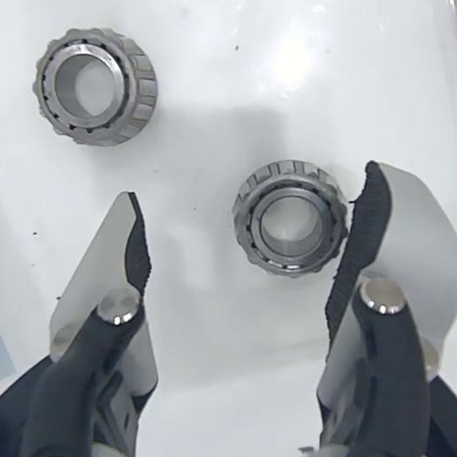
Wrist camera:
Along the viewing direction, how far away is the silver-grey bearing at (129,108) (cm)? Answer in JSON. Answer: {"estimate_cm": 13.7}
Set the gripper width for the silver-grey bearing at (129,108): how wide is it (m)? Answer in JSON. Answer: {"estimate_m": 0.038}
